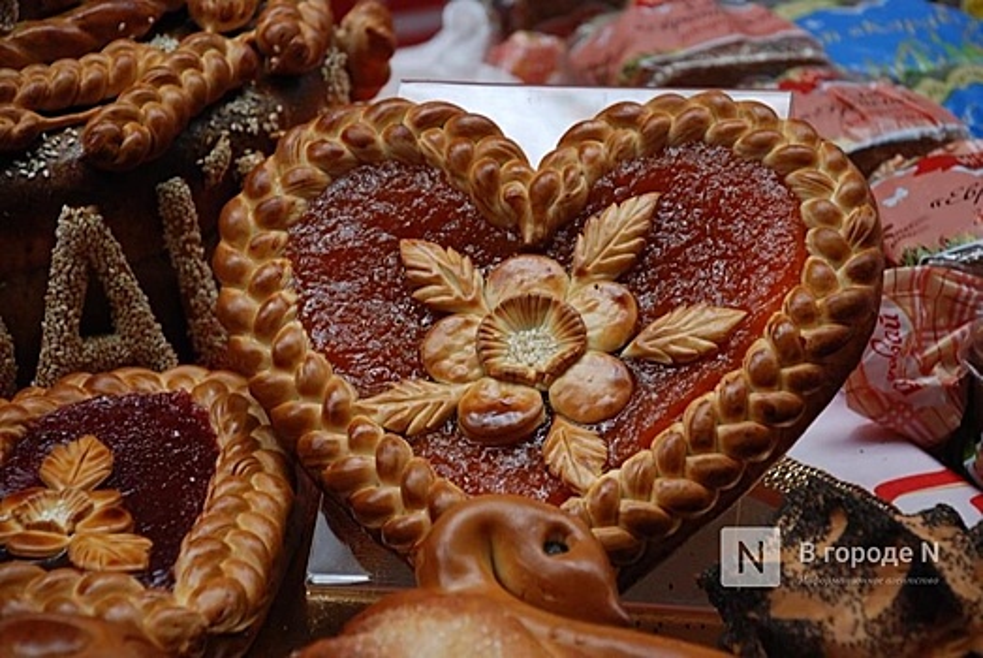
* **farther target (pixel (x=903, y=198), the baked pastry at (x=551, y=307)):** Pixel (x=903, y=198).
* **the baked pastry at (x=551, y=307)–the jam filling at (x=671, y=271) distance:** 2.3 in.
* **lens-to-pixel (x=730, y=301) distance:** 36.8 in.
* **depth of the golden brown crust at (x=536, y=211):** 37.9 in.
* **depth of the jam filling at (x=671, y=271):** 37.5 in.
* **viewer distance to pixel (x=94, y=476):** 36.6 in.
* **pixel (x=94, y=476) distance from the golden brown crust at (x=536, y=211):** 9.3 in.
